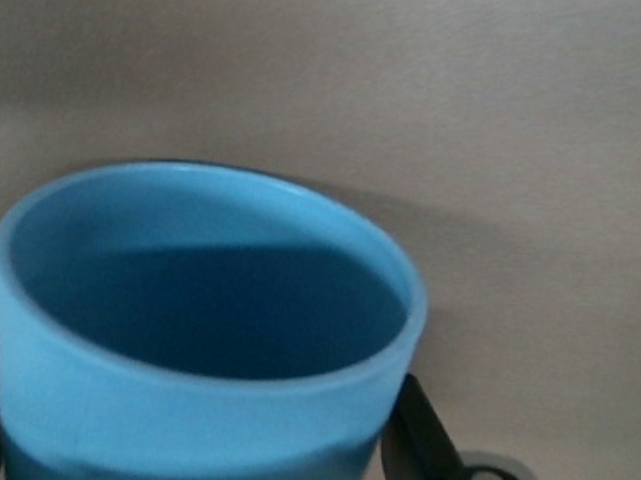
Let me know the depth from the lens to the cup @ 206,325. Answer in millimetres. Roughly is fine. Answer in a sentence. The depth at the cup @ 206,325 is 168 millimeters.
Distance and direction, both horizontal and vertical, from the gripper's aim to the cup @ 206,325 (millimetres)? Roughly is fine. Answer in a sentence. The gripper is lined up with the cup @ 206,325 once it moves 3 millimeters to the right and 16 millimeters up.
